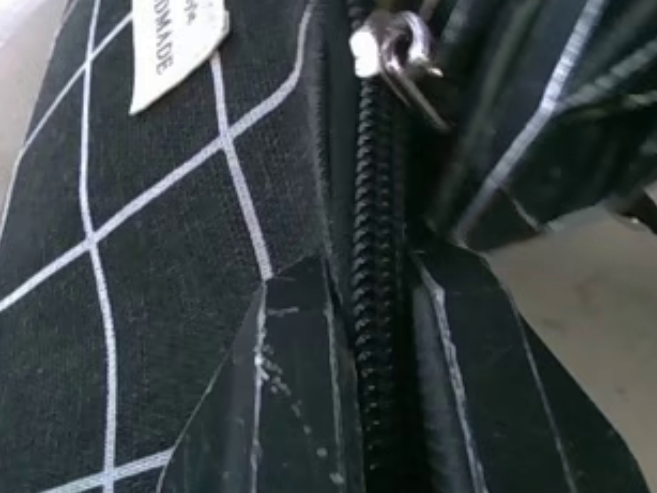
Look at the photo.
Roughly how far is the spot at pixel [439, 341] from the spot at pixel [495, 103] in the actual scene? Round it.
The estimated distance from the spot at pixel [495, 103] to the spot at pixel [439, 341] is 3 cm.
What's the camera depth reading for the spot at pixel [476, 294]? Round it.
The camera depth at the spot at pixel [476, 294] is 8 cm.
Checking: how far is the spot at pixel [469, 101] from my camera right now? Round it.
The distance between the lens and the spot at pixel [469, 101] is 9 cm.
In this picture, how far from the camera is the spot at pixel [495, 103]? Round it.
The spot at pixel [495, 103] appears at a camera distance of 8 cm.
